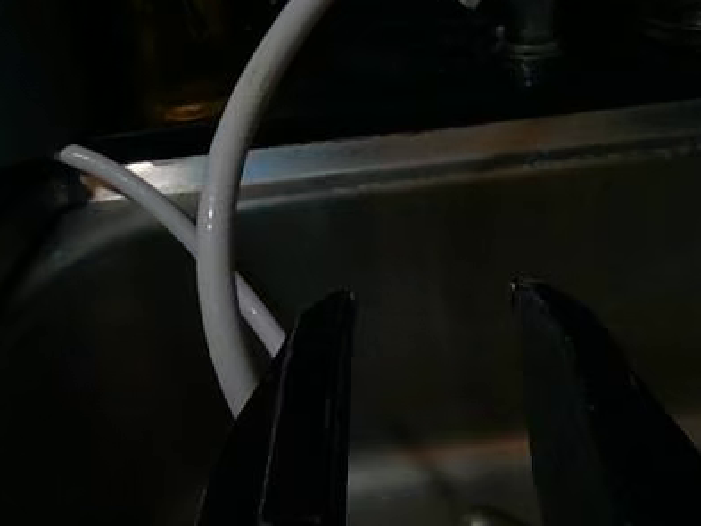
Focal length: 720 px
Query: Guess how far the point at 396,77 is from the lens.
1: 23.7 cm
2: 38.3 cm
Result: 2
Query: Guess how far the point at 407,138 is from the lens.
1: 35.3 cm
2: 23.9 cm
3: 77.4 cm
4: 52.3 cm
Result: 1
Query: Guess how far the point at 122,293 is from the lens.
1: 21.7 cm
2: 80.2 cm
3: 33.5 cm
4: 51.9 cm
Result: 3
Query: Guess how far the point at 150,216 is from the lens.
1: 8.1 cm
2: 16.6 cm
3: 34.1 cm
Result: 3
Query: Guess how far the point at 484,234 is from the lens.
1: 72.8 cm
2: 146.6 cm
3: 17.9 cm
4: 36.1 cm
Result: 4
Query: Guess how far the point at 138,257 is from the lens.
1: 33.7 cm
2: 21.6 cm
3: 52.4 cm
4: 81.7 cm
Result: 1
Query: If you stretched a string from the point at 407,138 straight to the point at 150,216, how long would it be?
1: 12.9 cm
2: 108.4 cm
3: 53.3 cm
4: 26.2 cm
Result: 1
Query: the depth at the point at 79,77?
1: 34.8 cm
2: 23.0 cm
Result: 1
